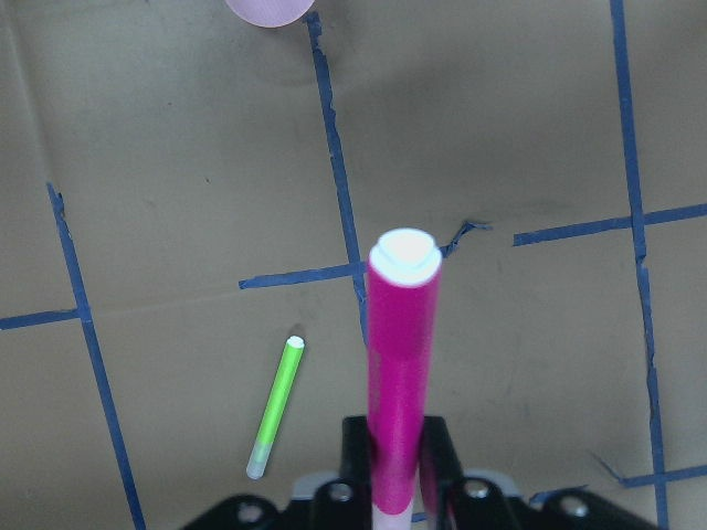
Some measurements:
Prompt: Estimate the distance from the camera to point (367, 184).
Response: 42.6 cm

Prompt: Can you tell how far point (512, 460) is from the camera?
Response: 46.0 cm

Prompt: For this image, determine the depth of point (520, 420).
Response: 45.4 cm

Prompt: Camera-to-point (267, 435) range?
Response: 44.7 cm

